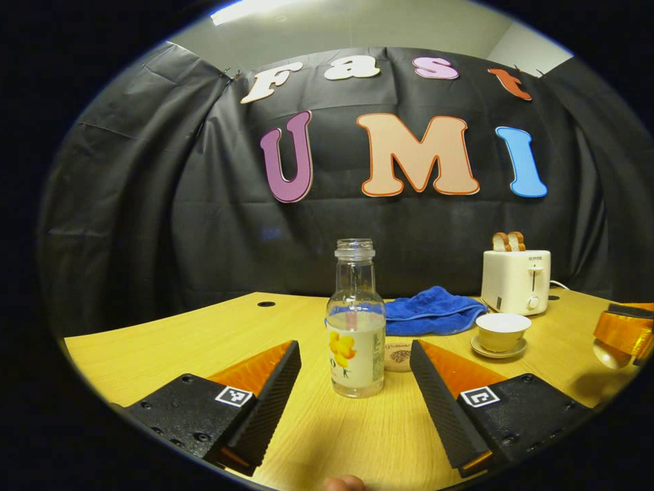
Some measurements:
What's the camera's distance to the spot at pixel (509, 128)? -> ~0.408 m
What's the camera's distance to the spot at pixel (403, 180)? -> ~0.550 m
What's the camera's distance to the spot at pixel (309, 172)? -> ~0.631 m
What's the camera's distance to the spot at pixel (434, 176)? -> ~0.519 m
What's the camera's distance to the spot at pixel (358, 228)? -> ~0.607 m
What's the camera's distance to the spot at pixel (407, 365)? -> ~0.247 m
